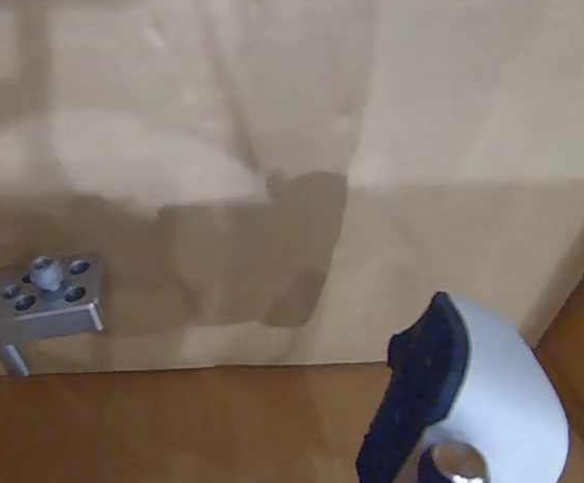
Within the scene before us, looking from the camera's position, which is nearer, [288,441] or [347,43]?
[347,43]

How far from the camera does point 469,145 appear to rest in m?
0.149

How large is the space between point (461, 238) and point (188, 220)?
8.6 centimetres

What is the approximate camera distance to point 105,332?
0.163m

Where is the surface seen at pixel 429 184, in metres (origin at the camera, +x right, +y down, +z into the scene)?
(0.037, -0.016, 0.154)

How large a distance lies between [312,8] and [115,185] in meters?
0.065

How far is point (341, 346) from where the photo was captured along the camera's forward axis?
0.621ft

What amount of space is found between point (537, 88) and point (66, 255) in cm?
13.6

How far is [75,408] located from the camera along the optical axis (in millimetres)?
165

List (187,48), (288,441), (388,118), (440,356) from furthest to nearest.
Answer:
(288,441)
(388,118)
(187,48)
(440,356)

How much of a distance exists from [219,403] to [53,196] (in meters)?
0.094

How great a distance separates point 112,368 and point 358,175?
109 millimetres

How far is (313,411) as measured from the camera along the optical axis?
0.181m

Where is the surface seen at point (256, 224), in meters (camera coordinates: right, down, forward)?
(-0.011, -0.005, 0.150)

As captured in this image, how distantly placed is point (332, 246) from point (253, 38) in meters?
0.066

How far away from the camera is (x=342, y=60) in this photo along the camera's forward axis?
5.02 inches

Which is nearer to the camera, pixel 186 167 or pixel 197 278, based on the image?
pixel 186 167

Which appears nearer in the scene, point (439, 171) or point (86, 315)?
point (86, 315)

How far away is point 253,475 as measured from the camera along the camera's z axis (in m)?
0.159

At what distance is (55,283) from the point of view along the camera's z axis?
131 mm

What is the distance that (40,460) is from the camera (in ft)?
0.482

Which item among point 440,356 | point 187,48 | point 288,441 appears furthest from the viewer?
point 288,441

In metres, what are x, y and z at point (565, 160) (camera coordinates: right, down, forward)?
(0.076, -0.022, 0.159)
